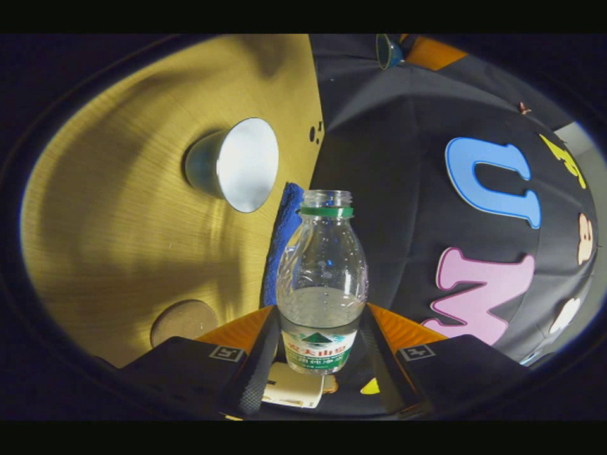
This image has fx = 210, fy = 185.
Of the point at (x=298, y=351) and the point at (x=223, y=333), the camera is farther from the point at (x=298, y=351).
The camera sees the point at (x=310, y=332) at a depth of 113 millimeters.
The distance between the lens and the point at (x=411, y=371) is 53 millimeters.
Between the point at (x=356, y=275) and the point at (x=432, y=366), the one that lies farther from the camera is the point at (x=356, y=275).
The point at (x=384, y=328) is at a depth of 99 millimeters.
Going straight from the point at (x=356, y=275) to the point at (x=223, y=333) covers 87 millimeters.
